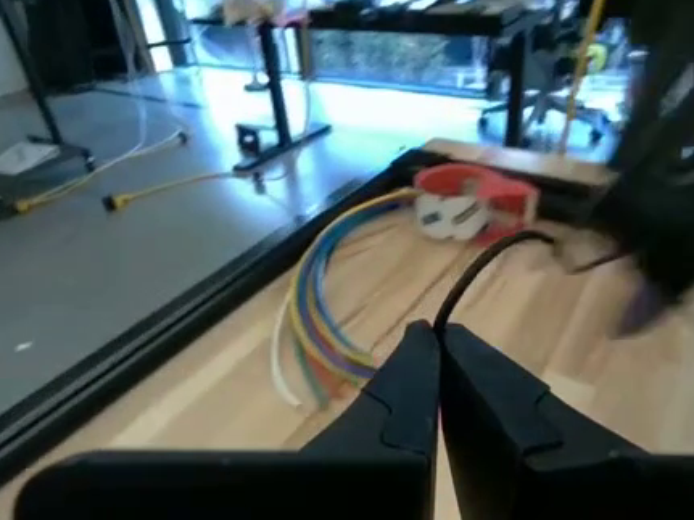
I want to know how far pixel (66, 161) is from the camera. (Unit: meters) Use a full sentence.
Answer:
Pixel (66, 161) appears at a camera distance of 3.16 meters.
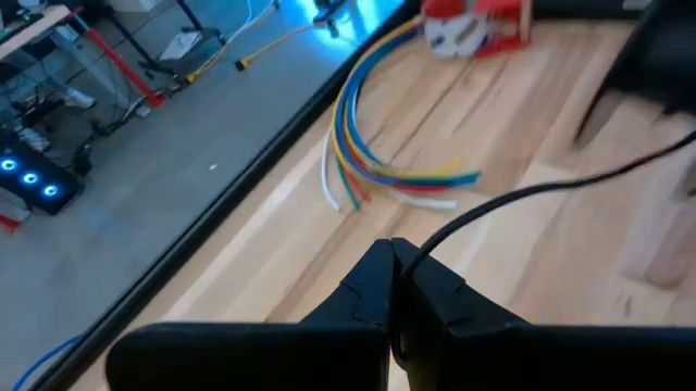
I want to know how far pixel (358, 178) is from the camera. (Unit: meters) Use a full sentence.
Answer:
Pixel (358, 178) appears at a camera distance of 0.39 meters.
